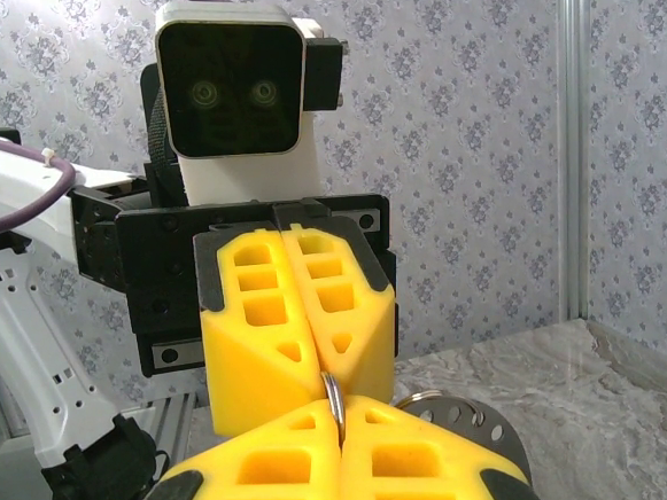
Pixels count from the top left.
the surface at column 410, row 471 depth estimate: 0.073 metres.
line length the surface at column 572, row 309 to the surface at column 637, row 373: 0.238 metres.
line length the surface at column 563, row 430 to the surface at column 114, row 53: 0.787 metres.
